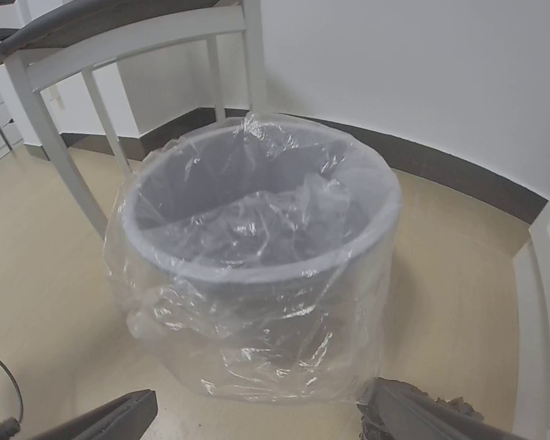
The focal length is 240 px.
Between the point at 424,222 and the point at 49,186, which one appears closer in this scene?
the point at 424,222

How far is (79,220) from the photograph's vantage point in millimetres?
573

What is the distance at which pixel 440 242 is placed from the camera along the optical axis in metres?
0.463

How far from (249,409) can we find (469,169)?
2.463ft

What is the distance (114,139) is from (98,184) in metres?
0.183

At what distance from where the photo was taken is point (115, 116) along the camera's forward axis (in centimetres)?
71.9

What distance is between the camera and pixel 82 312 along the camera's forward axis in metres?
0.355

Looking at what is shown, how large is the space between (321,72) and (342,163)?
532 millimetres

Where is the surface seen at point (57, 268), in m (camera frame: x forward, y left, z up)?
(0.441, 0.516, -0.089)

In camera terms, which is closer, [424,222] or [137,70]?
[424,222]

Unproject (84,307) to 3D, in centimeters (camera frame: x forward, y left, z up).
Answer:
(36.4, 36.8, -15.1)

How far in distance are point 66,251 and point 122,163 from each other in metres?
0.317

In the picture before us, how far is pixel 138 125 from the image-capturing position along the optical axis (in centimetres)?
70.6

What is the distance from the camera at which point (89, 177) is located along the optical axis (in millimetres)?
756

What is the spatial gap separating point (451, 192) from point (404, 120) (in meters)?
0.237

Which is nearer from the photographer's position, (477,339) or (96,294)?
(477,339)

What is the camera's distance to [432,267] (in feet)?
1.360

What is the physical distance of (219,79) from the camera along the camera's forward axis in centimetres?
66.4

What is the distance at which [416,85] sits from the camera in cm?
53.3

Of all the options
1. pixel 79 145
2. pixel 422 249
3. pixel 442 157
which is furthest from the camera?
pixel 79 145

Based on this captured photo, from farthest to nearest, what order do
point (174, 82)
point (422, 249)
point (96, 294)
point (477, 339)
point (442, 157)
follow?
point (174, 82), point (442, 157), point (422, 249), point (96, 294), point (477, 339)

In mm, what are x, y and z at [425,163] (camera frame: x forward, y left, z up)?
(628, -418, 173)

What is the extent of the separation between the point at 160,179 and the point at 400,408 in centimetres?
25.6
